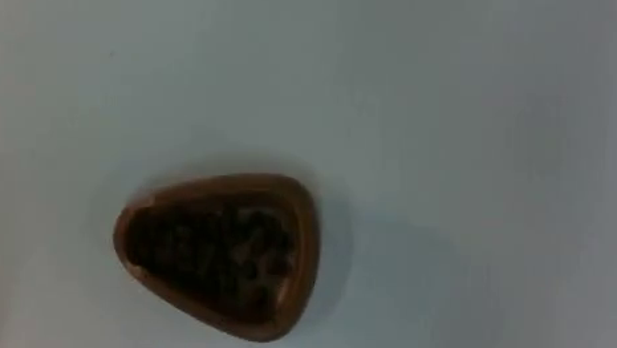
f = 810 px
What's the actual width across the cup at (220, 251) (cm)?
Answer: approximately 9.2 cm
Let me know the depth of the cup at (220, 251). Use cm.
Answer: approximately 37.6 cm
